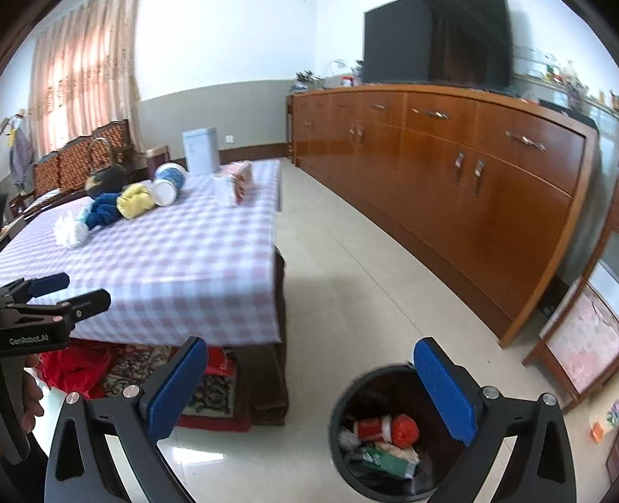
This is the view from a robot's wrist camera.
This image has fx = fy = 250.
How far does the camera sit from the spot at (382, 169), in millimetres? 1152 millimetres
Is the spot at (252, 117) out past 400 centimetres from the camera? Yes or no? no
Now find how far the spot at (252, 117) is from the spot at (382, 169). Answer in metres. 1.972 metres
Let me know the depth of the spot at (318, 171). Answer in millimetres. 1921 millimetres
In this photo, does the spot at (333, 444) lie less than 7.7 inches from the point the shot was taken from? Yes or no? no
